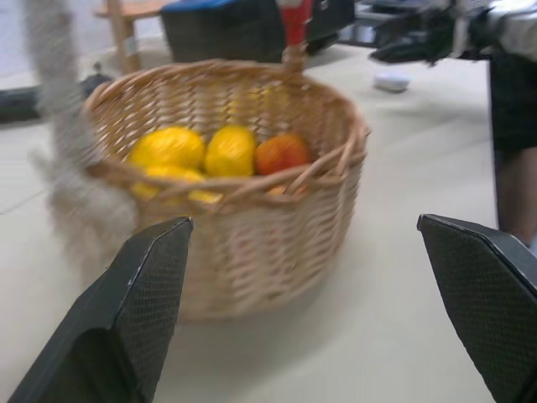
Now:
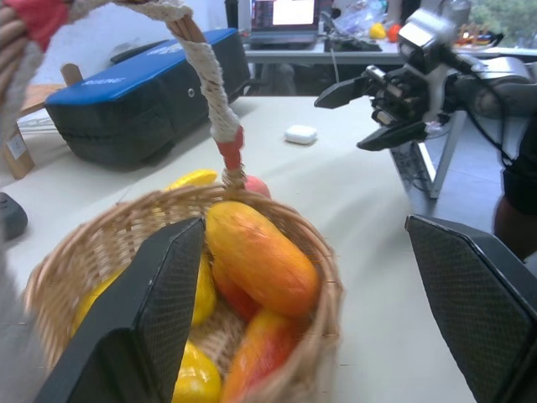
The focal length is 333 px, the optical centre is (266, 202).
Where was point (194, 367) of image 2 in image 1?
hidden
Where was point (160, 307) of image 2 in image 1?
on the gripper
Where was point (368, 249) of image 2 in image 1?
[425, 182]
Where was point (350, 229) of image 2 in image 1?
[412, 163]
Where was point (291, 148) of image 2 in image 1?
[380, 93]
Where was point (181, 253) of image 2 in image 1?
on the gripper
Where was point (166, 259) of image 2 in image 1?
on the gripper
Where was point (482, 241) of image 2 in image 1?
on the gripper
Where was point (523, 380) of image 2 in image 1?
on the gripper
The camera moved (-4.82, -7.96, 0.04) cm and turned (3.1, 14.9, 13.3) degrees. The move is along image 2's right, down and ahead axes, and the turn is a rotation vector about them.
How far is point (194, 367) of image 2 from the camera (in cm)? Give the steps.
Match in image 1: hidden, so can't triangulate
Depth by eye ≈ 21.3 cm
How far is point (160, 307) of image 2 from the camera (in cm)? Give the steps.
Match in image 1: it moves with the camera, so can't triangulate
Depth by eye ≈ 6.6 cm
